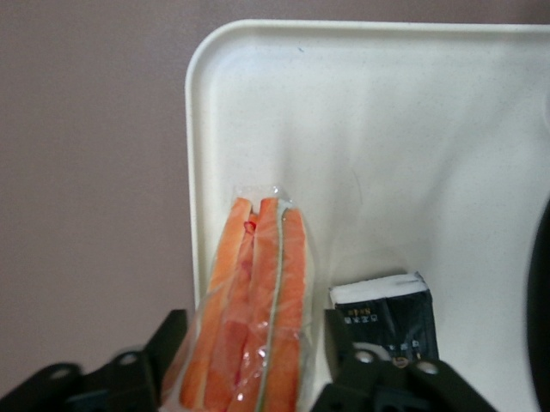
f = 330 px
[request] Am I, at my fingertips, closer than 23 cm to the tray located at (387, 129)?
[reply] yes
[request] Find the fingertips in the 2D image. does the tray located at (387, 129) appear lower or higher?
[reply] higher
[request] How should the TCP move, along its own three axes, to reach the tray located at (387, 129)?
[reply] right 6.9 cm, then up 9.2 cm, then forward 3.7 cm
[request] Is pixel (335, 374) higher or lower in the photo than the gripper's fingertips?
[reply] lower
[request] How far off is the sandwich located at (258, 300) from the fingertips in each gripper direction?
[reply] right 0.1 cm, then up 1.4 cm, then back 1.1 cm
